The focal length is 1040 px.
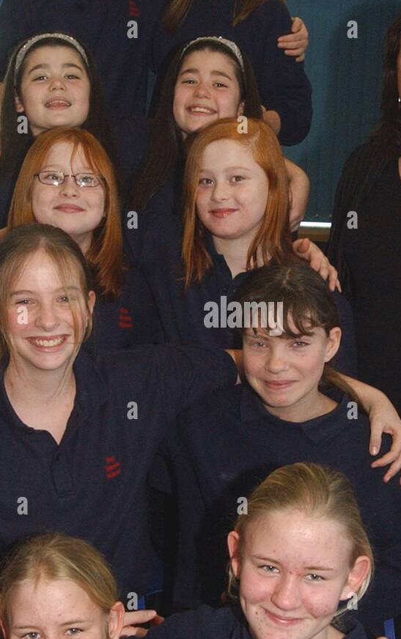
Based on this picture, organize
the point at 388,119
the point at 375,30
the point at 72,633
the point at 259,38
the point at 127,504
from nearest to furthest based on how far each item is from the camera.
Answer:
the point at 72,633
the point at 127,504
the point at 388,119
the point at 259,38
the point at 375,30

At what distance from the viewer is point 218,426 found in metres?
2.02

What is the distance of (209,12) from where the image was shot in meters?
2.81

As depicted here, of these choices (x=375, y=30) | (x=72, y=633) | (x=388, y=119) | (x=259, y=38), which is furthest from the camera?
(x=375, y=30)

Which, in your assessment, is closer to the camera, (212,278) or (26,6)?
(212,278)

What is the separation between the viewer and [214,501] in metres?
2.01

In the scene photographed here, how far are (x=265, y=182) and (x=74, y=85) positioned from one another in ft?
1.85

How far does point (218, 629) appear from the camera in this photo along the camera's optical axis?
166cm

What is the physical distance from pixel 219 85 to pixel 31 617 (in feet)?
4.46

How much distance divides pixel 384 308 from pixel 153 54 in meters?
1.13

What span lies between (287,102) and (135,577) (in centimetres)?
143

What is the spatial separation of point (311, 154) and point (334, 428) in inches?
166

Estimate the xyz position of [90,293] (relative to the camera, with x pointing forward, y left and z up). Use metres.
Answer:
(2.00, 0.21, 0.05)

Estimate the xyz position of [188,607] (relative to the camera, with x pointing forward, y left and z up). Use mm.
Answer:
(2032, 25, -568)

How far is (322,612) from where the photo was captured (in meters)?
1.57

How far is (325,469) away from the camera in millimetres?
1716

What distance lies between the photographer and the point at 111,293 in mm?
2217

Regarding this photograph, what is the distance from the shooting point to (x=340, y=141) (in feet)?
19.6

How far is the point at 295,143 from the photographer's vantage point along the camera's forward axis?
2.89 meters

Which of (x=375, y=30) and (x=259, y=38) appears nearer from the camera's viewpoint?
(x=259, y=38)

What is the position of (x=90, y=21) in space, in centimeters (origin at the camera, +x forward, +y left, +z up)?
(282, 29, 80)

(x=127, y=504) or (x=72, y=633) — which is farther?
(x=127, y=504)

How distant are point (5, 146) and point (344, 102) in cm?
376
